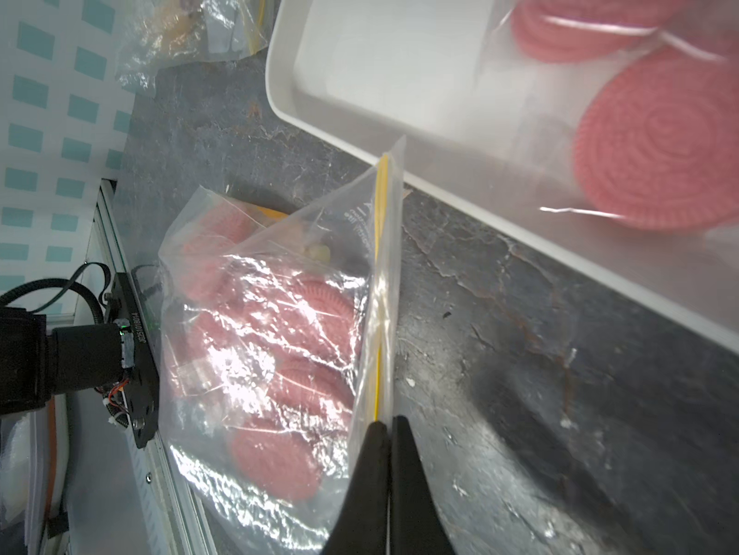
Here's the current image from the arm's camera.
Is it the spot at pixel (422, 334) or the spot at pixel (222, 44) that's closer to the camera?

The spot at pixel (422, 334)

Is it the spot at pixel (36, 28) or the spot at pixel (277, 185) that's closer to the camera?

The spot at pixel (277, 185)

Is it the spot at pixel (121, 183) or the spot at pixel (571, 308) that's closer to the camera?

The spot at pixel (571, 308)

